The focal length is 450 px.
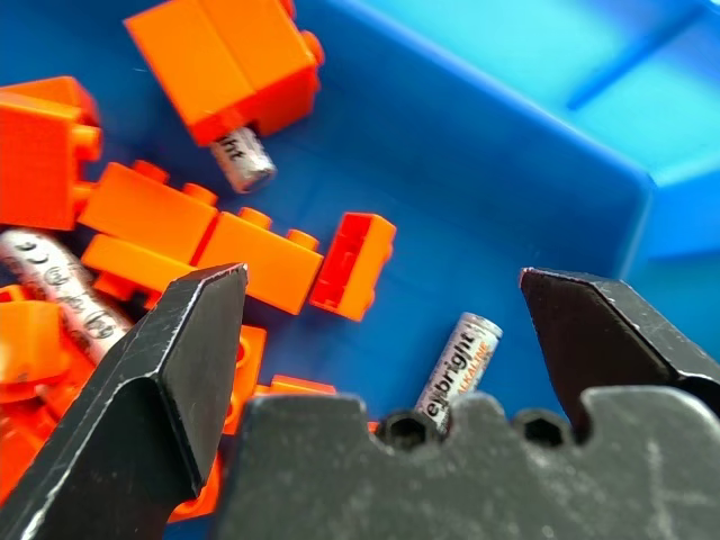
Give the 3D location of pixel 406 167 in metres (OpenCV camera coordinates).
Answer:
(0.018, -0.035, 0.152)

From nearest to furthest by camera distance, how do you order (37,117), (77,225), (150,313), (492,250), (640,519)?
(640,519) < (150,313) < (37,117) < (77,225) < (492,250)

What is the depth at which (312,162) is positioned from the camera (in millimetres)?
146

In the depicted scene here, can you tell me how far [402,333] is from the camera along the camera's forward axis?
147 millimetres

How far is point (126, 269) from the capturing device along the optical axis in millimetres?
116

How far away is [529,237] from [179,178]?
4.68 inches

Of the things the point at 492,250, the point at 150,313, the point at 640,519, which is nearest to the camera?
the point at 640,519

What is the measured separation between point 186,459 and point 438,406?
0.09 meters

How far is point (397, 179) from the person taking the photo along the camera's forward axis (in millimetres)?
151

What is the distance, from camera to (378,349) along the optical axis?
14.5 cm

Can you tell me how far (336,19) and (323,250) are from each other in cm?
7.8

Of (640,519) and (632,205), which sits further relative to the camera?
(632,205)

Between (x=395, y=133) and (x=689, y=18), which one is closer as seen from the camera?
(x=689, y=18)

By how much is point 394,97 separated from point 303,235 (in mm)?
62

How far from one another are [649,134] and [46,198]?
184 millimetres

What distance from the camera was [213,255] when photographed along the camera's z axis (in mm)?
123

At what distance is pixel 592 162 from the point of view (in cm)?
16.2

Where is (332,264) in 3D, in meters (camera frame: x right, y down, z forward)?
(-0.007, -0.001, 0.133)

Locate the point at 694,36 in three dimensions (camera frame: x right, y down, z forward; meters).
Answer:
(0.088, -0.060, 0.114)

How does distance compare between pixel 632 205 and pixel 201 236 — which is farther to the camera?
pixel 632 205

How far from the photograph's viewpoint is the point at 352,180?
0.15 m

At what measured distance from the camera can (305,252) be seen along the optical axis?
0.416 feet

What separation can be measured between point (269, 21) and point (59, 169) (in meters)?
0.07
